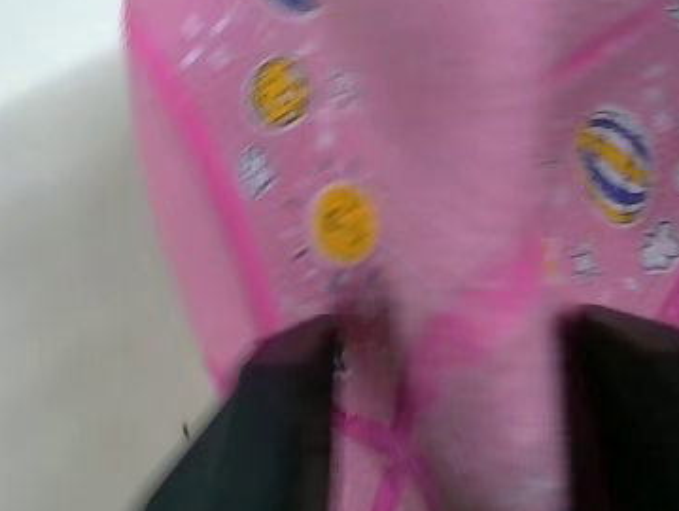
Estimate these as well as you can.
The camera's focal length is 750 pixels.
I want to know how far point 488,171 is from the camera. In centimetres, please. Use a full sentence.
Answer: The image puts point 488,171 at a depth of 6.2 centimetres.
Please compare point 354,273 and point 666,152 and say which is nearer to the camera. Use a full sentence.
Answer: In the depth comparison of point 354,273 and point 666,152, the closer one is point 354,273.
I'd like to know which is nearer the camera: point 456,383 or point 188,193. Use a full sentence.
Answer: In the comparison between point 456,383 and point 188,193, the closer to the camera is point 456,383.
How far off is point 564,411 from whoever took this picture? In centimetres, please. Use a full sentence.
Answer: The image puts point 564,411 at a depth of 8.3 centimetres.
